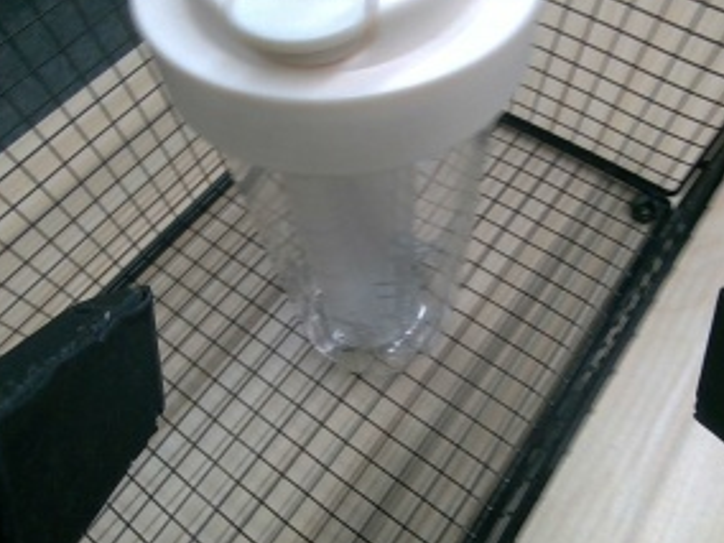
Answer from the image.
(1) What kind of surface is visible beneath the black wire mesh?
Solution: A light-coloured wooden surface is visible beneath the mesh.
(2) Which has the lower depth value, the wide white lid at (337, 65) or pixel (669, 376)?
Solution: wide white lid at (337, 65)
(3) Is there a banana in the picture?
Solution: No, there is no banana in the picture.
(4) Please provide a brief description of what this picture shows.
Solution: A clear container with a broad white top stands inside a black wire mesh basket on a light wooden surface, with dark gripper fingers visible at the edges.
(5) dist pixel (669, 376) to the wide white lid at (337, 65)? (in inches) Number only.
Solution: 8.9
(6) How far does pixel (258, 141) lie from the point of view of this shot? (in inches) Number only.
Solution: 4.1
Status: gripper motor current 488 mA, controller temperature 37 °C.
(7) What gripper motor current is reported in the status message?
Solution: The reported gripper motor current is 488 mA.
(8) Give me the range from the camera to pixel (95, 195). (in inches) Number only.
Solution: 12.3
